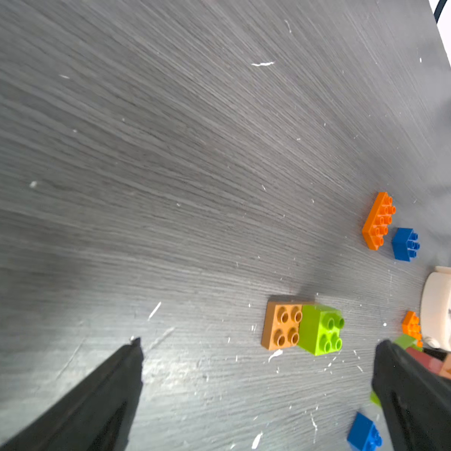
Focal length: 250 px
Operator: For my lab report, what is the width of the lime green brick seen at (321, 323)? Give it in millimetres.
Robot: 35 mm.
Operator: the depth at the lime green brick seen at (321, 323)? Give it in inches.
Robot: 7.9 in.
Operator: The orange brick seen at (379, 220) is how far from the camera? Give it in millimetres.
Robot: 298 mm.
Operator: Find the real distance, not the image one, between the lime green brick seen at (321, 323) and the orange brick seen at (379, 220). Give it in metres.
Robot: 0.156 m.
